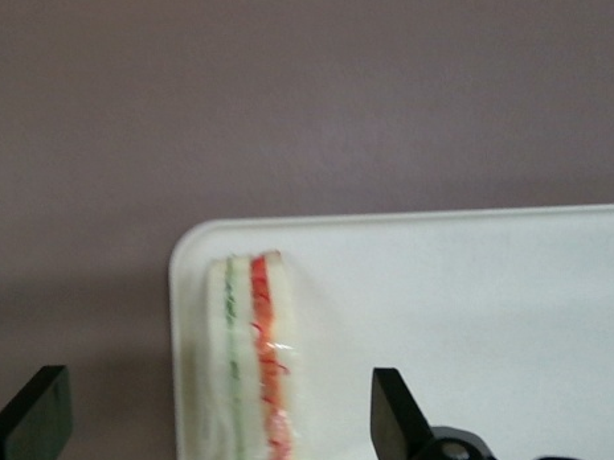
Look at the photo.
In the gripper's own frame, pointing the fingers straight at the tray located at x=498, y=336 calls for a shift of 17.5cm to the right and 6.5cm down.
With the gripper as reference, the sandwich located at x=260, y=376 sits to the right.
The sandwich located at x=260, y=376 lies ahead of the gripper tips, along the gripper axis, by 11.3cm.
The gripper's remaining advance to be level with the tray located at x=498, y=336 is 17.9cm.
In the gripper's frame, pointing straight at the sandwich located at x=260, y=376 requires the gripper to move down.
